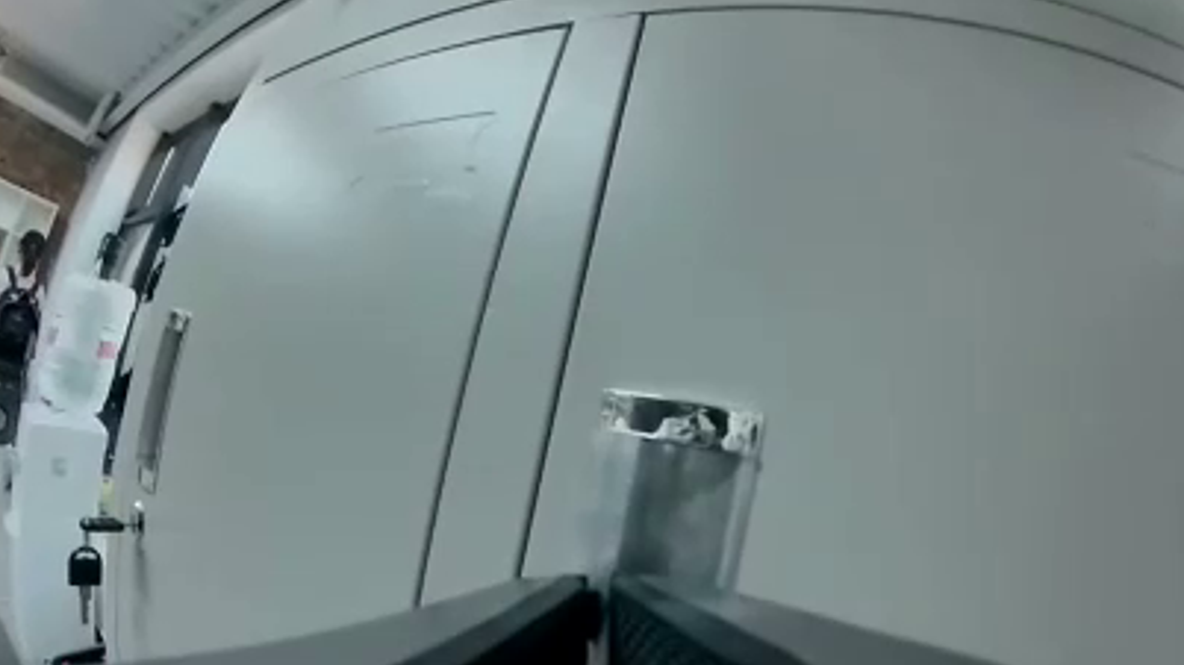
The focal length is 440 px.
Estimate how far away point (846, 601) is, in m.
0.090
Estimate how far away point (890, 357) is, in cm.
9.9
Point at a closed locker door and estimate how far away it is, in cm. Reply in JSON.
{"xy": [985, 348], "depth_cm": 9.2}
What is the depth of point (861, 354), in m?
0.102
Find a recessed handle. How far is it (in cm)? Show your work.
Location: (675, 469)
Edges: (597, 483), (753, 496)
Size in the image = √((753 − 597)² + (496 − 483)²) = 157 px
Actual size ≈ 3.9 cm
Distance = focal length × actual size ÷ size in the image = 440 × 3.9 ÷ 157 = 10.9 cm
